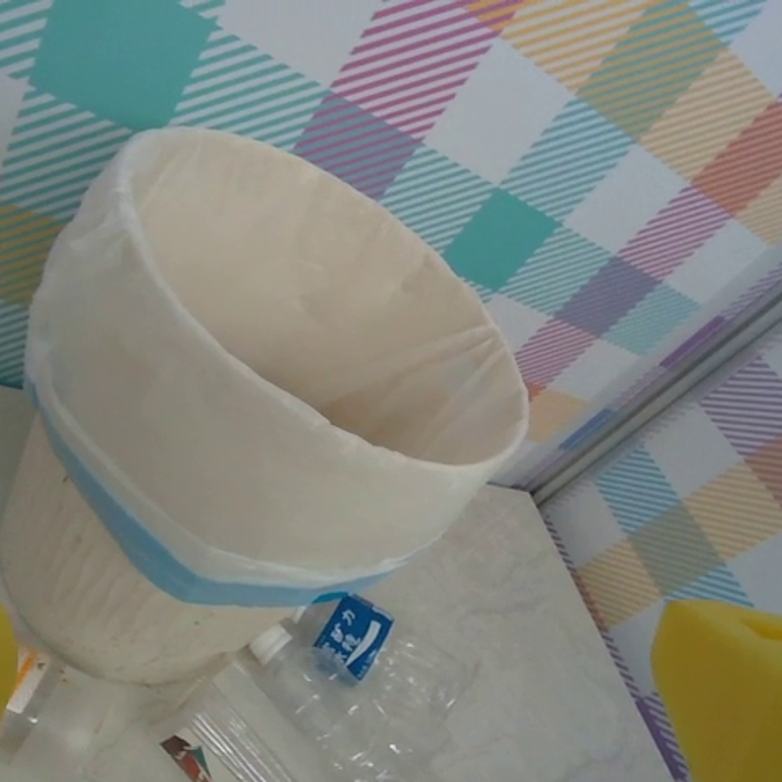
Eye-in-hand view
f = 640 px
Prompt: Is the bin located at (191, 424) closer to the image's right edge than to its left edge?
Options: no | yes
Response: no

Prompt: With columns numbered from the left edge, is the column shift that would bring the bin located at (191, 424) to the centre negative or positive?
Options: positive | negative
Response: positive

